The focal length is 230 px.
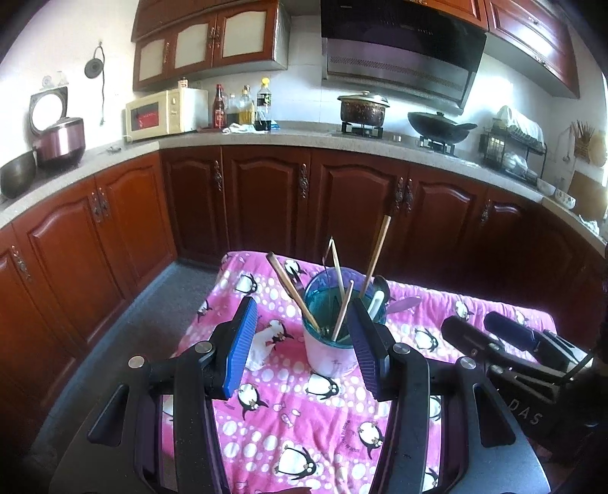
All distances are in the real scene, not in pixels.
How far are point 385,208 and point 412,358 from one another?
941 mm

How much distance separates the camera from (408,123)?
3.840 feet

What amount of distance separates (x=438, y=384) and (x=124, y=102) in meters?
1.904

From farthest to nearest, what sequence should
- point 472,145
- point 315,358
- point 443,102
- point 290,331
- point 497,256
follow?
point 472,145, point 443,102, point 497,256, point 290,331, point 315,358

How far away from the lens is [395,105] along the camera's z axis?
113.1cm

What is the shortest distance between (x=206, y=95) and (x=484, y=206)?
5.627ft

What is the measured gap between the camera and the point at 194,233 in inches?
47.76

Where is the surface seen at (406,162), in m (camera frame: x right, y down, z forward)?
(0.419, -0.342, 0.812)

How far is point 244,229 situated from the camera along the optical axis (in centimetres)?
113.6

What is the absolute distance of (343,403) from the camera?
292mm

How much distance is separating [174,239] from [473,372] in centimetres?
147.1

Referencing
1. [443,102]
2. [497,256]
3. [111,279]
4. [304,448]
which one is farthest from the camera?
[443,102]

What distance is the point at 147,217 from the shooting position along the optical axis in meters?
1.012

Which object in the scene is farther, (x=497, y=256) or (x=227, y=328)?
(x=497, y=256)

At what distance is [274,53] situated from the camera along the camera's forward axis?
888mm

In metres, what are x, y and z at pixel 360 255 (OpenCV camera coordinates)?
(0.280, 0.034, 1.082)

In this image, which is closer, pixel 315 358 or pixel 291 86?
pixel 315 358

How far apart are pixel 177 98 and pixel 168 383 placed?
1.453 metres

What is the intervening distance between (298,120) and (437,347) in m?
1.396

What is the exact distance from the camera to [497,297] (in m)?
1.015

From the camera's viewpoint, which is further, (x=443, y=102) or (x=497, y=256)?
(x=443, y=102)

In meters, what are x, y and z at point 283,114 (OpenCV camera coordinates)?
(-0.107, -0.845, 1.307)

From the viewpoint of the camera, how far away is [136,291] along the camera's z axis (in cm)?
99.7
